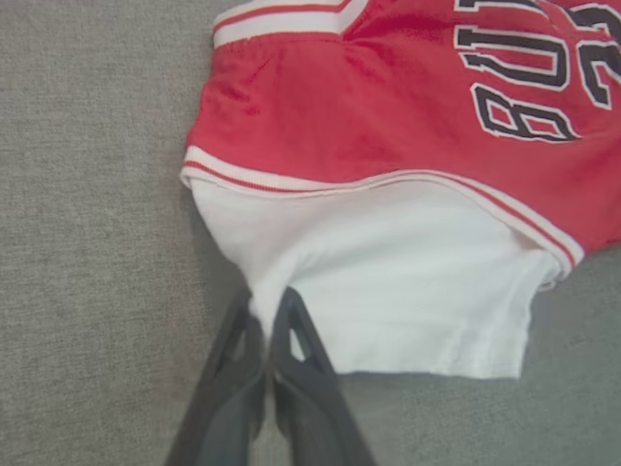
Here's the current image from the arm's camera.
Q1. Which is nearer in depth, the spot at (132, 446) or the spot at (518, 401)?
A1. the spot at (132, 446)

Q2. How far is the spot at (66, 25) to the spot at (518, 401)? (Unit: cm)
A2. around 26.1 centimetres

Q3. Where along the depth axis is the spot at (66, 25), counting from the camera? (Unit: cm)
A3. around 20.2 centimetres

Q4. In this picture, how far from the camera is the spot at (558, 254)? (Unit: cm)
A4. around 17.8 centimetres

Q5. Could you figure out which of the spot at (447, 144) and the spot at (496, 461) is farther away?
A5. the spot at (447, 144)

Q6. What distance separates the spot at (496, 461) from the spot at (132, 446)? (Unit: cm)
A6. around 14.8 centimetres

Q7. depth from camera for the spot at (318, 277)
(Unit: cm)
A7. around 13.4 centimetres

